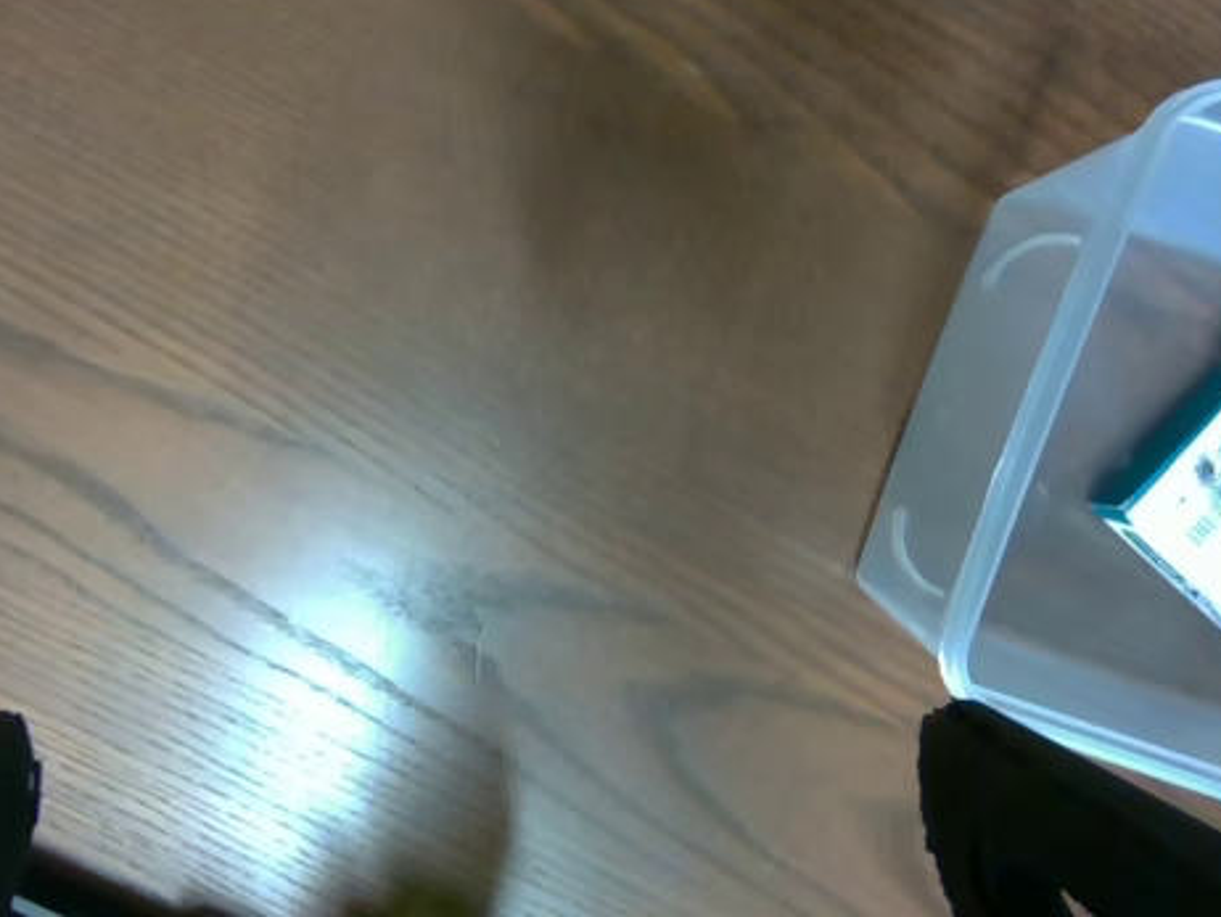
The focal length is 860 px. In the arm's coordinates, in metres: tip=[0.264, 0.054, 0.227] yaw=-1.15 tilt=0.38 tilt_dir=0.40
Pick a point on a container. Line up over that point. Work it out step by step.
Container: pixel (1148, 260)
Where the gripper would land: (496, 485)
Offset right in the image ≈ 0.247 m
Offset up in the image ≈ 0.091 m
Image right, in the arm's axes = (cos(yaw), sin(yaw)) = (cos(-1.15), sin(-1.15)) = (0.408, -0.913)
Image up, in the arm's axes = (-sin(yaw), cos(yaw)) = (0.913, 0.408)
Move = offset right × image right + offset up × image up = 0.247 × (0.408, -0.913) + 0.091 × (0.913, 0.408) = (0.184, -0.188) m
Goal = tip + move = (0.264, 0.054) + (0.184, -0.188) = (0.448, -0.134) m
Distance to move = √(0.184² + (-0.188)²) = 0.263 m
Lined up before the move (within 0.02 m)? 0.263 ≥ 0.02, so no
